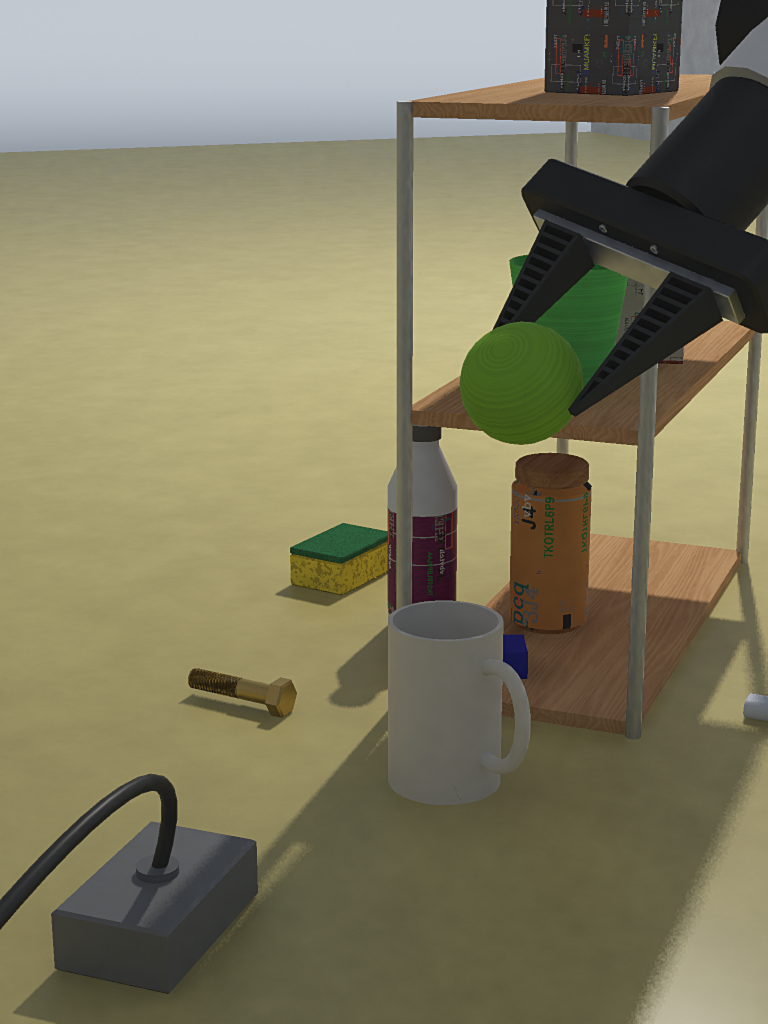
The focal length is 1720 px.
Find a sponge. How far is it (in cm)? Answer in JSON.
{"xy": [339, 559], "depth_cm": 149.9}
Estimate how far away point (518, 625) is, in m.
1.40
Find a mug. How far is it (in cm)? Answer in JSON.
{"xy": [450, 703], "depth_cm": 110.3}
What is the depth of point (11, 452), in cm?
197.4
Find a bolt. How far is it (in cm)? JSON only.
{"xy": [247, 690], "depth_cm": 126.8}
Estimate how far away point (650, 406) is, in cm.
115.1
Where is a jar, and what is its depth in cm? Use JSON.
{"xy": [550, 543], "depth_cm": 136.2}
